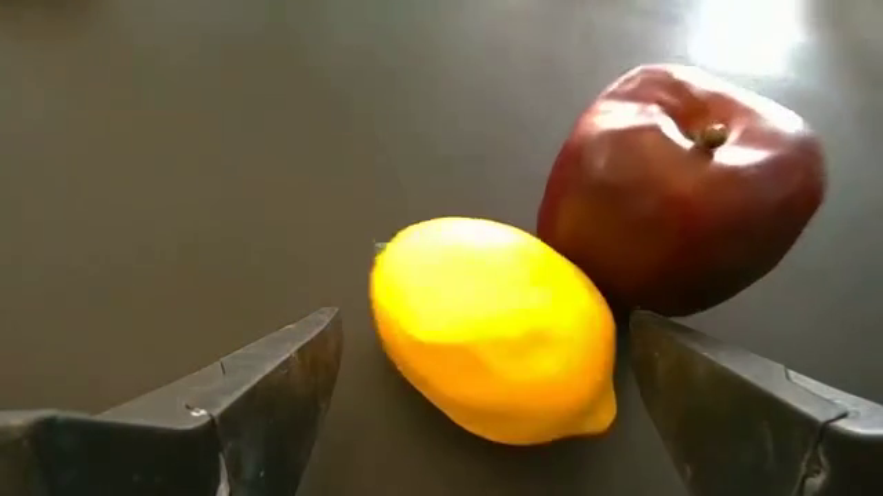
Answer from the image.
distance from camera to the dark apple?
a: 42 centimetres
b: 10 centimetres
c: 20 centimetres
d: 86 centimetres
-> b
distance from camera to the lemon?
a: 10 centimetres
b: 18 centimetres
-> a
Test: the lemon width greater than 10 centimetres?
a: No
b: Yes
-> a
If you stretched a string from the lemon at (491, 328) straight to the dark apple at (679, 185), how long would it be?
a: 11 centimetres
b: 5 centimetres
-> b
